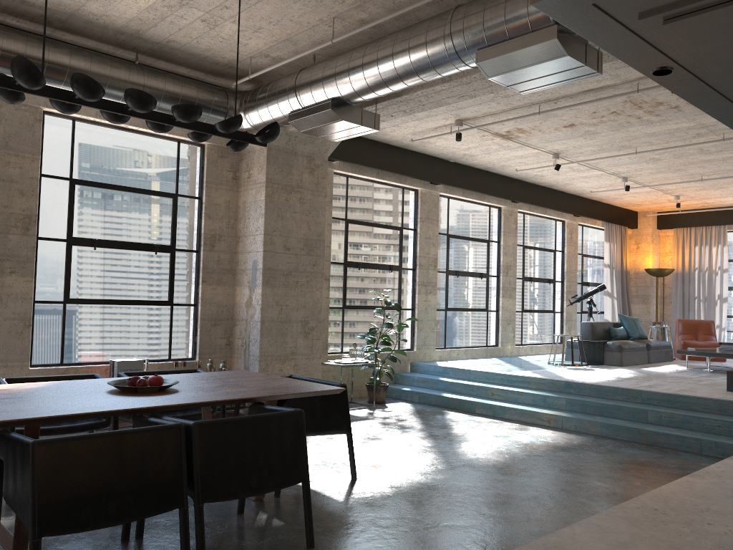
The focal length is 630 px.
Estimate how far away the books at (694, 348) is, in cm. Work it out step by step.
Opposite edges: (686, 348), (716, 348)
Actual size ≈ 45.5 cm
Size in the image = 716 − 686 = 30 px
Distance = focal length × actual size / size in the image = 630 × 45.5 / 30 = 955.5 cm
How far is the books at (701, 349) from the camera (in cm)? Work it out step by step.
Opposite edges: (685, 349), (717, 348)
Actual size ≈ 49.5 cm
Size in the image = √((717 − 685)² + (349 − 348)²) = 32 px
Distance = focal length × actual size / size in the image = 630 × 49.5 / 32 = 974.5 cm
